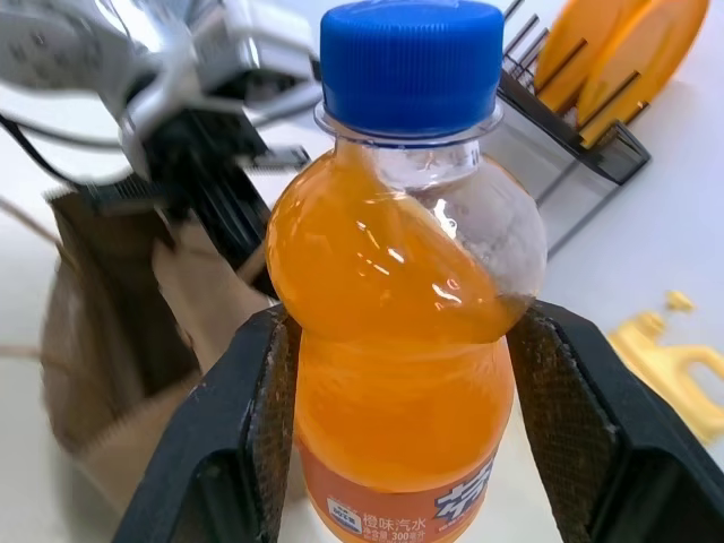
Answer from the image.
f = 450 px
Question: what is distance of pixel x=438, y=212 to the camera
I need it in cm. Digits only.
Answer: 7.4

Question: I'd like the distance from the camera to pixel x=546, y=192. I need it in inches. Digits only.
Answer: 25.8

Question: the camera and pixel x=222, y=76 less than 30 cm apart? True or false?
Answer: True.

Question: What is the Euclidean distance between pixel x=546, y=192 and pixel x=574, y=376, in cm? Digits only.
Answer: 64.9

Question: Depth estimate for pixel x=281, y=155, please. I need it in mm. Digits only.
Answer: 228

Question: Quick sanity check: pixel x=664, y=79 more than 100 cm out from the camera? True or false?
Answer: False.

